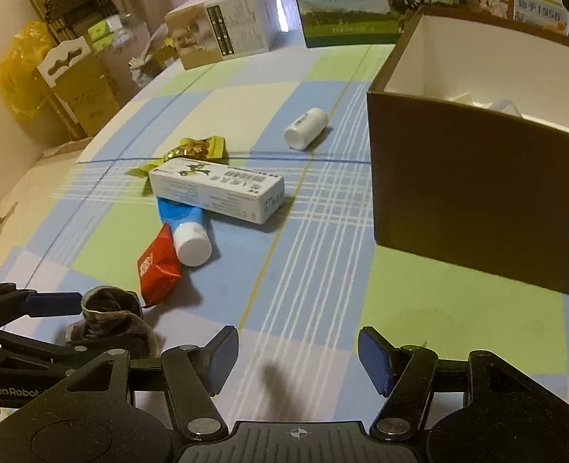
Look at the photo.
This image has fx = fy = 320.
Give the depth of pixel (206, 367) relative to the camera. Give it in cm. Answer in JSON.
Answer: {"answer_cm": 9.1}
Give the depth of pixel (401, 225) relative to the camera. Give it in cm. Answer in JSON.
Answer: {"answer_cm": 20.0}
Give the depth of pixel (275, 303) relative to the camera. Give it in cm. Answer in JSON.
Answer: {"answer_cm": 21.6}
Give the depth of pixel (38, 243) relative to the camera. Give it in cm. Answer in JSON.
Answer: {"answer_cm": 34.2}
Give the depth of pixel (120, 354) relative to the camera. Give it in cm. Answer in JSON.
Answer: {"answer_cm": 8.2}
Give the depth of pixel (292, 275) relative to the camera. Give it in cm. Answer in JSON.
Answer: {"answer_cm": 22.9}
